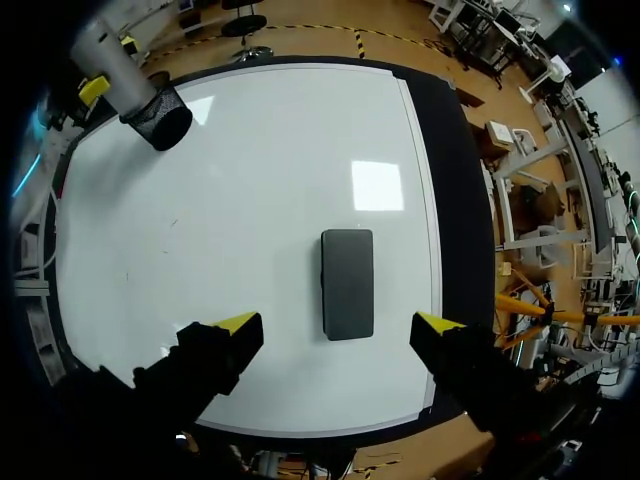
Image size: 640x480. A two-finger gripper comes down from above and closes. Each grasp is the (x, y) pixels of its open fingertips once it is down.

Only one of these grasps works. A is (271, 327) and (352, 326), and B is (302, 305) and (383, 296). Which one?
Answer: B

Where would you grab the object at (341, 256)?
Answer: [[311, 285], [374, 282]]

